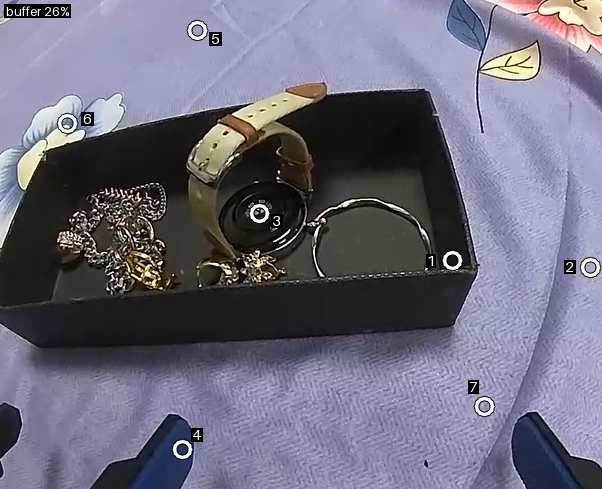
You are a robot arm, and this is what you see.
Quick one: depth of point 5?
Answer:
approx. 30.1 centimetres
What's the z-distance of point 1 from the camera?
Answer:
approx. 14.5 centimetres
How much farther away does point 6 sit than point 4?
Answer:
approx. 16.1 centimetres
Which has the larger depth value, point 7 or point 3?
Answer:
point 3
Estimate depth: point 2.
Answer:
approx. 14.5 centimetres
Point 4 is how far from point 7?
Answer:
approx. 10.3 centimetres
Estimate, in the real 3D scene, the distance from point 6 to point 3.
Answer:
approx. 19.0 centimetres
